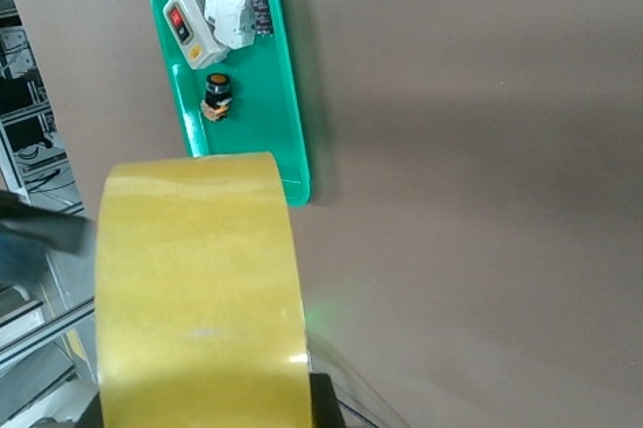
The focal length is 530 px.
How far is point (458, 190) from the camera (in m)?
0.585
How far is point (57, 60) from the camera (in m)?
1.173
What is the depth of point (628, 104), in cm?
43.6
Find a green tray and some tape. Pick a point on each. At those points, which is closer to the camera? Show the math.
Green tray: at (263, 123), depth ≈ 76.3 cm
Tape: at (206, 390), depth ≈ 12.1 cm
Compare the depths: 12.1 < 76.3
Answer: tape
